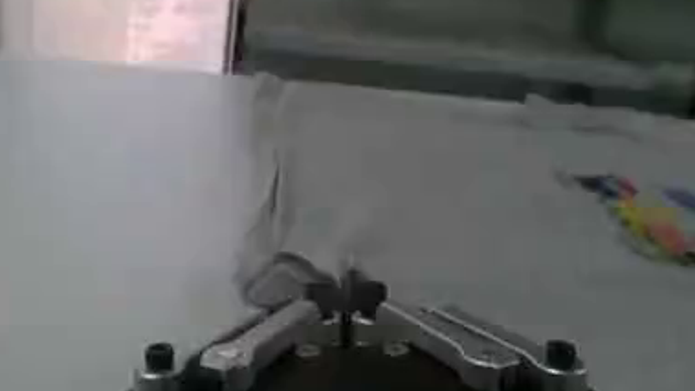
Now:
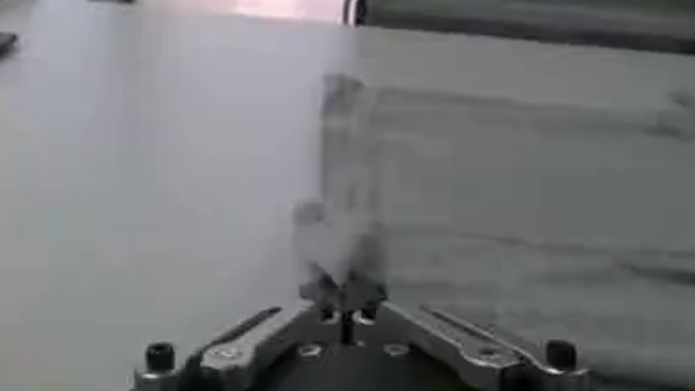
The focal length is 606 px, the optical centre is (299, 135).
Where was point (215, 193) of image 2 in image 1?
out of view
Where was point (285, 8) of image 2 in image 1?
[164, 40]
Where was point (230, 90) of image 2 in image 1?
[49, 168]
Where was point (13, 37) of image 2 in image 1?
out of view
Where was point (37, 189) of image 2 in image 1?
out of view
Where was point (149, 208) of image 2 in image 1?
out of view
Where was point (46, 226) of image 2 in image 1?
out of view
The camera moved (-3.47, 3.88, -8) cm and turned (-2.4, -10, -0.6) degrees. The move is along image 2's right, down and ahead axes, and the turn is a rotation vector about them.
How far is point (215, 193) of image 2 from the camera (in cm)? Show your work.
Match in image 1: out of view, so can't triangulate
Depth ≈ 34.7 cm
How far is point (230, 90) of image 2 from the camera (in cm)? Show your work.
Match in image 1: (49, 168)
Lens distortion: small
Corrected for the turn = (49, 168) rotated by (2.4, 10, 0.6) degrees = (166, 139)
Parallax in x = 166 − 230 = -64 px
Pixels from centre = 166 − 299 = -133 px
Depth = (focal length × move right − pixels from centre × move ahead) ÷ parallax = (606 × (-3.47) − (-133) × (-8)) ÷ (-64) = (-2102.82 − 1064) ÷ (-64) = -3166.82 ÷ (-64) = 49.5 cm
